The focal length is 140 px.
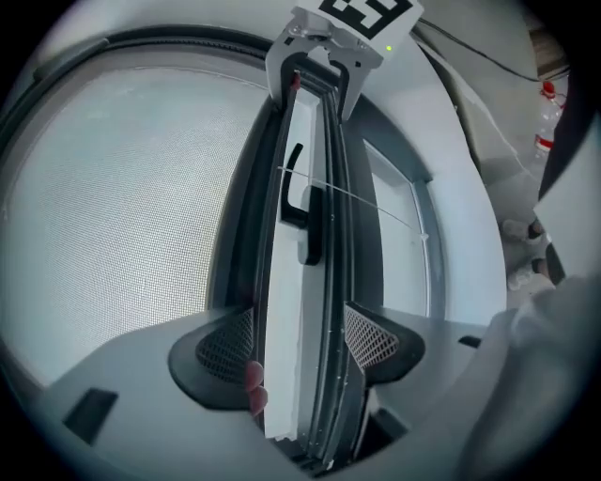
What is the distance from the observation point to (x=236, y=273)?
0.372 feet

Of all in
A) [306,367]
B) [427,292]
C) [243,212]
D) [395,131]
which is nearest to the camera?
[243,212]

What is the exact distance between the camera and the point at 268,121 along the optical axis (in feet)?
0.51

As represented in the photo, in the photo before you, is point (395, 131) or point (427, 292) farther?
point (427, 292)

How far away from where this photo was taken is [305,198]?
206mm

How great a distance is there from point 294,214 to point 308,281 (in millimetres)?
93

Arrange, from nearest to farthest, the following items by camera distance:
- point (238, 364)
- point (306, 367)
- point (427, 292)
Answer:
point (238, 364)
point (306, 367)
point (427, 292)

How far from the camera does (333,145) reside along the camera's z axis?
22.0cm

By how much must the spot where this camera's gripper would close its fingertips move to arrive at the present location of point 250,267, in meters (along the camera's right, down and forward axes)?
(-0.051, -0.028, 0.008)

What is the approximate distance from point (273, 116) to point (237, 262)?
196 mm

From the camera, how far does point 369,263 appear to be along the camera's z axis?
18.1 centimetres

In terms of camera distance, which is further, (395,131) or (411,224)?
(411,224)

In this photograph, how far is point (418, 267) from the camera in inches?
20.27

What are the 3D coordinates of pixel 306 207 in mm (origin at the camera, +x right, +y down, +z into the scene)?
(9, -44, 198)

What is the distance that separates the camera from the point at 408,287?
44.5cm

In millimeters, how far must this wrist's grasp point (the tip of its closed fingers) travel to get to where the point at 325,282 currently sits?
63

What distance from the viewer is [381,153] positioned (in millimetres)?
486

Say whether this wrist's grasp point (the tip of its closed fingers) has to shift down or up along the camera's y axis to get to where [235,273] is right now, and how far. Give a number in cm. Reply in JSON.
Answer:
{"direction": "up", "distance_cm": 2.3}

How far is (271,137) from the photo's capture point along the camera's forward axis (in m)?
0.15

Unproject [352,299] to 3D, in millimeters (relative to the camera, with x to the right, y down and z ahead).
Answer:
(60, 70, 151)

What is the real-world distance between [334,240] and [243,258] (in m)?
0.11

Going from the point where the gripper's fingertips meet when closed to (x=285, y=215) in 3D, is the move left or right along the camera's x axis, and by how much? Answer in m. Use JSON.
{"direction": "left", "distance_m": 0.026}

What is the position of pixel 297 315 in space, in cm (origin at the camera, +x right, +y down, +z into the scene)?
(-0.4, 11.1, 18.9)

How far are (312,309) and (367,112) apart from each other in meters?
0.56

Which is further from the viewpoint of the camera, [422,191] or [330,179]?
[422,191]

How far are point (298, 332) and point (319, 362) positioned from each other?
0.05 m

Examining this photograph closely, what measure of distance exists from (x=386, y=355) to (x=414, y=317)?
0.03 meters
